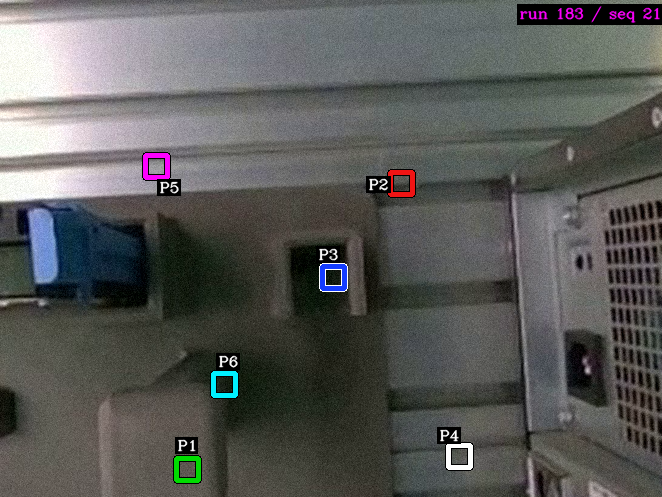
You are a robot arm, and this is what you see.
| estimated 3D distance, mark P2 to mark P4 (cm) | 10.8 |
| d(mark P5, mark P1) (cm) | 17.2 |
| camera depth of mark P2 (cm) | 37.4 |
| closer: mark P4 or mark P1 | mark P1 |
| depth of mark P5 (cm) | 37.0 |
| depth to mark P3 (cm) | 35.6 |
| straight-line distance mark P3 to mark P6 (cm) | 5.8 |
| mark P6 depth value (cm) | 36.2 |
